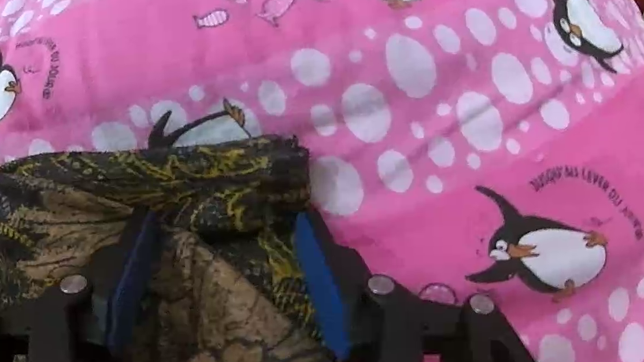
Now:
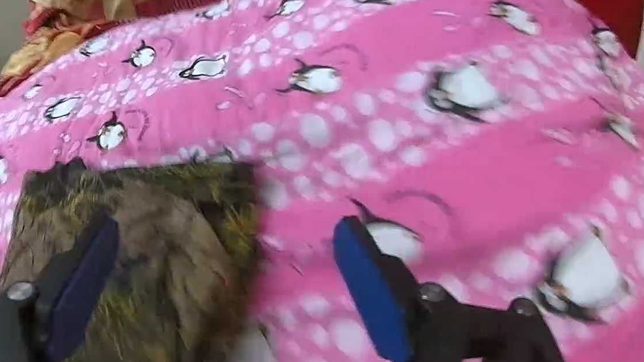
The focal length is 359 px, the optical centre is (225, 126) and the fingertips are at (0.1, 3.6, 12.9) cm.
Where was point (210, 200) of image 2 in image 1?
[222, 222]
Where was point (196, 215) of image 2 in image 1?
[199, 254]
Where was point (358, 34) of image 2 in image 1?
out of view
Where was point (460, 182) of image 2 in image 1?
[613, 155]
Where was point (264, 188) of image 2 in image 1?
[317, 179]
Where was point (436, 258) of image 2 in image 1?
[611, 268]
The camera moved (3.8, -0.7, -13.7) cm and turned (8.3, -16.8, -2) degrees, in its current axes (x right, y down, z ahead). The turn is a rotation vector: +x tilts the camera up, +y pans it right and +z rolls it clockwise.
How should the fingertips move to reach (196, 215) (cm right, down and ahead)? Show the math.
Match in image 1: (199, 254)
Lens distortion: small
Without the rotation = (199, 254) rotated by (-8.3, 16.8, 2) degrees = (302, 321)
Parallax in x = 302 - 196 = 106 px
Pixels from centre = 302 - 225 = 77 px
Depth = (focal length × move right - pixels from centre × move ahead) / parallax = (359 × 3.8 - 77 × (-13.7)) / 106 = (1364.2 - (-1054.9)) / 106 = 2419.1 / 106 = 22.8 cm
Right of the camera = (x - centre x) × depth / focal length = (196 - 225) × 22.8 / 359 = -1.8 cm
Down from the camera = (y - centre y) × depth / focal length = (215 - 126) × 22.8 / 359 = 5.7 cm
From the fingertips = (right, down, depth) - fingertips = (-1.8, 5.7, 22.8) - (0.1, 3.6, 12.9) = (-1.9, 2.1, 9.9) cm
Between the fingers? no
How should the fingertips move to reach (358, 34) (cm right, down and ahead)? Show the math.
Match in image 1: out of view, so can't triangulate
Depth by eye ≈ 25.4 cm
Right of the camera ≈ 10.1 cm
Down from the camera ≈ -7.0 cm
From the fingertips = (right, down, depth) - fingertips = (10.1, -7.0, 25.4) - (0.1, 3.6, 12.9) = (10.0, -10.6, 12.5) cm
Between the fingers? no
